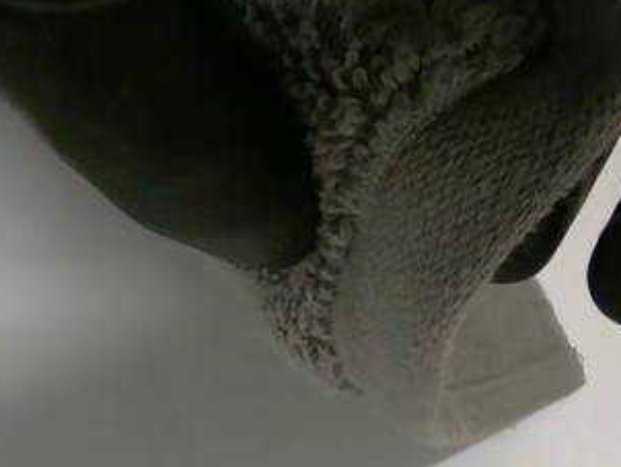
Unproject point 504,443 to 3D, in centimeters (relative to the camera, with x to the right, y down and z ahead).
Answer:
(8.4, 9.1, 34.0)

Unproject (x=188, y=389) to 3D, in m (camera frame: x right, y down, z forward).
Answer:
(-0.039, 0.050, 0.261)

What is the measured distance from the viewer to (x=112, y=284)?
0.263 metres

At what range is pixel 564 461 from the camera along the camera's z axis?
35.8 centimetres

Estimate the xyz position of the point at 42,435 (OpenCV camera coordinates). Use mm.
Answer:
(-74, 56, 226)

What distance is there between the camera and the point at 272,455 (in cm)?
26.8

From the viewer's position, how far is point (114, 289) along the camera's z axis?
263 millimetres

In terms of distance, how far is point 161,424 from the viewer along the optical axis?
9.83 inches

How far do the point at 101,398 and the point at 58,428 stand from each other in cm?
1.7

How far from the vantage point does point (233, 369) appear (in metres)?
0.275

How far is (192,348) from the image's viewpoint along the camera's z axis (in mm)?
269

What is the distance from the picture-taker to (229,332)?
0.921 ft

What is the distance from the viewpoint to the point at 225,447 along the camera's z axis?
10.19 inches
